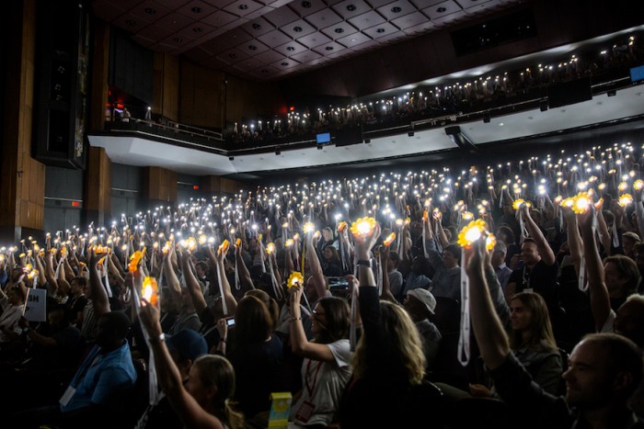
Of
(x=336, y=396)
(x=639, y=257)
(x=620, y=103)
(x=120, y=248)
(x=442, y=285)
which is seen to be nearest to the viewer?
(x=336, y=396)

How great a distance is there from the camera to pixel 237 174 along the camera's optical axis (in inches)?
914

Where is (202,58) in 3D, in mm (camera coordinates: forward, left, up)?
(21250, 5739, 7534)

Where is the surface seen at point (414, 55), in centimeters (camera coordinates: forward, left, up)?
(1892, -397, 683)

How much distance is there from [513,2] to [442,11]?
8.11 ft

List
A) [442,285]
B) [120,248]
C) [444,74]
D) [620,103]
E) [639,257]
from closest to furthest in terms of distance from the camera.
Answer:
[639,257]
[442,285]
[120,248]
[620,103]
[444,74]

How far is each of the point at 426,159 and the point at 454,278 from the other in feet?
48.6

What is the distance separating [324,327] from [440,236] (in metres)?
3.74

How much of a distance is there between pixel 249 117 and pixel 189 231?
11009 mm

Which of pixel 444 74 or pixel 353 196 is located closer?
pixel 353 196

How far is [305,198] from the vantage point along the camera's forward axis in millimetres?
14672

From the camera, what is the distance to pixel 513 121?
1503 cm

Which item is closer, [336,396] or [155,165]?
[336,396]

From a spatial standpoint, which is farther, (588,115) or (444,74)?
(444,74)

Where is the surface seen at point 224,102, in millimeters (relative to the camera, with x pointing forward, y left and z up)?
(22438, 4937, 5709)

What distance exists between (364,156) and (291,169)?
13.5 ft

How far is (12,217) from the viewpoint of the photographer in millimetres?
12148

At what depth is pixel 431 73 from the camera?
752 inches

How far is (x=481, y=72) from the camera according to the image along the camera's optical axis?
18.2m

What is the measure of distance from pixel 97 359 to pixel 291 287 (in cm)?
144

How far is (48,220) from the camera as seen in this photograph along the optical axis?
51.6ft

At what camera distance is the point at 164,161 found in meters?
19.6

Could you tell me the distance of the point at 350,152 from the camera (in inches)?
760
